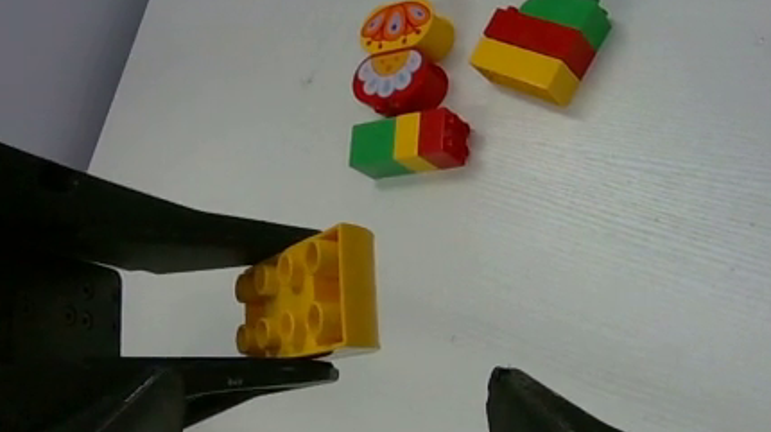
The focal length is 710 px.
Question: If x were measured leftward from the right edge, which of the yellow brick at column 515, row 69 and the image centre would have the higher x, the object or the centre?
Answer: the centre

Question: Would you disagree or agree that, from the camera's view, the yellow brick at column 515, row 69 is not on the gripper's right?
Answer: disagree

